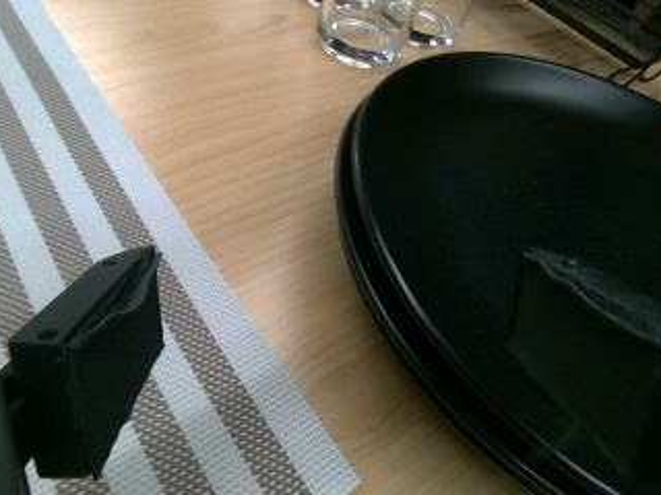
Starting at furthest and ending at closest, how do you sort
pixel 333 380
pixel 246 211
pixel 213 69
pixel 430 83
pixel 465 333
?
1. pixel 213 69
2. pixel 430 83
3. pixel 246 211
4. pixel 333 380
5. pixel 465 333

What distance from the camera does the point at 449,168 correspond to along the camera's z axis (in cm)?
19.6

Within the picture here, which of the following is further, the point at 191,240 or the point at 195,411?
the point at 191,240

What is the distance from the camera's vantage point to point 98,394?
6.8 centimetres

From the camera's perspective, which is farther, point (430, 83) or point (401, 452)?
point (430, 83)

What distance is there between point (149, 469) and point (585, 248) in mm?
180

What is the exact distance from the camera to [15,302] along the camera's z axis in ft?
0.449

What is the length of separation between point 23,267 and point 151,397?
0.065m

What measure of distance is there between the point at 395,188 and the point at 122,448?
12.2 centimetres

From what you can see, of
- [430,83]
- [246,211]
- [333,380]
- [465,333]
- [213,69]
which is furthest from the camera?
[213,69]

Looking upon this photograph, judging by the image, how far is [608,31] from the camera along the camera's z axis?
33.7 centimetres

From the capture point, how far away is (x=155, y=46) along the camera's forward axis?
24.0cm

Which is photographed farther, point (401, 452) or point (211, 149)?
point (211, 149)

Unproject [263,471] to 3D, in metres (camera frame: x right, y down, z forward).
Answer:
(-0.020, 0.065, 0.129)

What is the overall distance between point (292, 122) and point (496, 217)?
0.110 m

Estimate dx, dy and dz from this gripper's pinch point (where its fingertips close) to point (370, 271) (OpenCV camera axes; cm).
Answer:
(1.1, 0.0, 1.9)

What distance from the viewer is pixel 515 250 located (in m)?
0.179

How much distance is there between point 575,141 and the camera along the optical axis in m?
0.228

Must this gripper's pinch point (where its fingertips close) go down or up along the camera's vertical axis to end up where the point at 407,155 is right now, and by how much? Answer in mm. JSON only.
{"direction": "up", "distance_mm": 45}

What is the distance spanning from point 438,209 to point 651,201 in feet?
0.360

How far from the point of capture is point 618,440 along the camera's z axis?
71 millimetres

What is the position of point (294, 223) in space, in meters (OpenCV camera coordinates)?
(-0.016, -0.010, 0.189)

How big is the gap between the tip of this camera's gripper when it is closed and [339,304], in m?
0.058

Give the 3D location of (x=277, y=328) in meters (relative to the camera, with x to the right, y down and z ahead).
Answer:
(-0.019, 0.029, 0.157)

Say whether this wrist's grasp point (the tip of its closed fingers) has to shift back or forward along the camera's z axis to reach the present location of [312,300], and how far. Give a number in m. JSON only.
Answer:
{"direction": "forward", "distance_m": 0.055}

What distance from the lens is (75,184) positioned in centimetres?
17.1
